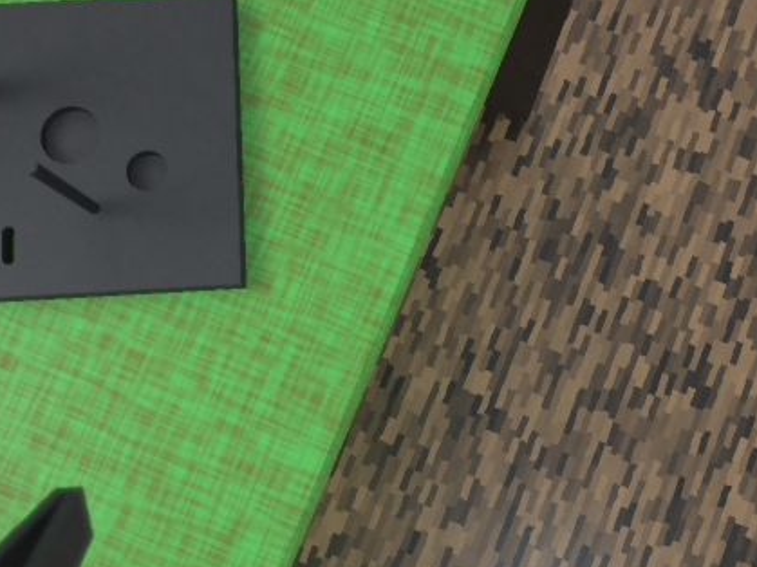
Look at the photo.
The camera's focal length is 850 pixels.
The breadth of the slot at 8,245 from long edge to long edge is 0.5 cm.
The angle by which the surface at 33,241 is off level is 0°.
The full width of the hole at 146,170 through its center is 1.5 cm.
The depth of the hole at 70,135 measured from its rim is 0.5 cm.
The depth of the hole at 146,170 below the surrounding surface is 0.5 cm.
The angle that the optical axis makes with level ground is 81°.
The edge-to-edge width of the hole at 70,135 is 2.2 cm.
